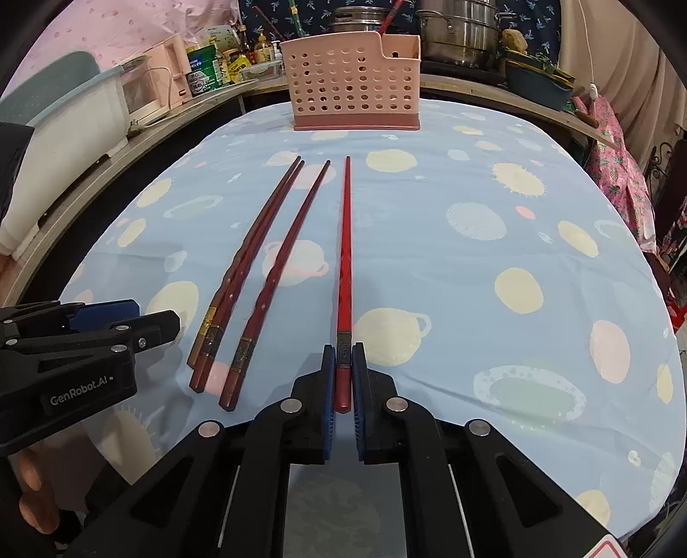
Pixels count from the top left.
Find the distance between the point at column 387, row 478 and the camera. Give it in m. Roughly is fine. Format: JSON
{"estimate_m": 0.09}
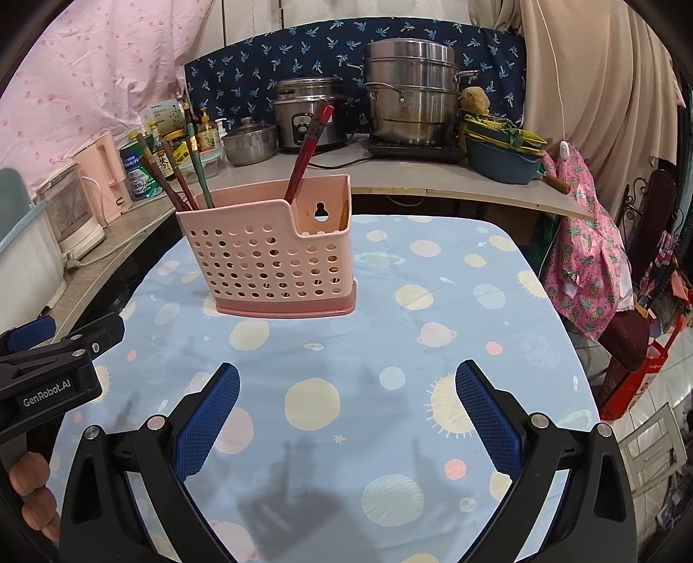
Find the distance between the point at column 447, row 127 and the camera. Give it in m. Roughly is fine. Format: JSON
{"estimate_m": 0.63}
